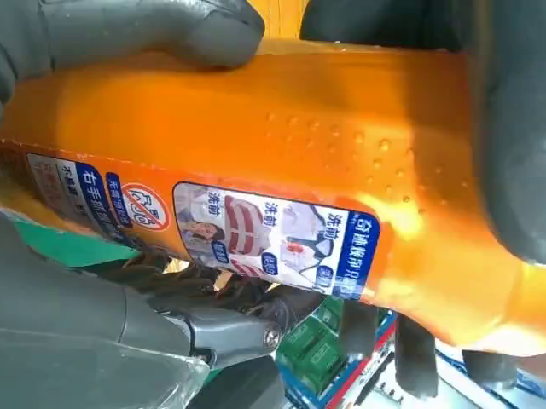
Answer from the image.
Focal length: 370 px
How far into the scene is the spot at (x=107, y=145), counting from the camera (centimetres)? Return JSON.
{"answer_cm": 10.5}
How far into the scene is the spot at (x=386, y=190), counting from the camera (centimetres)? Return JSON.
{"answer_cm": 8.7}
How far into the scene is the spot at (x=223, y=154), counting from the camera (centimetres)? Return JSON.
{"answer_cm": 9.7}
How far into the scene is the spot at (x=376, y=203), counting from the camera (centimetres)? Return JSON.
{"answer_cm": 8.8}
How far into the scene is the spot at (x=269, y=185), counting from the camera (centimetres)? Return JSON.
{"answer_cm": 9.4}
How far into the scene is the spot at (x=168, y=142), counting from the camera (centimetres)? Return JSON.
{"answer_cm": 10.1}
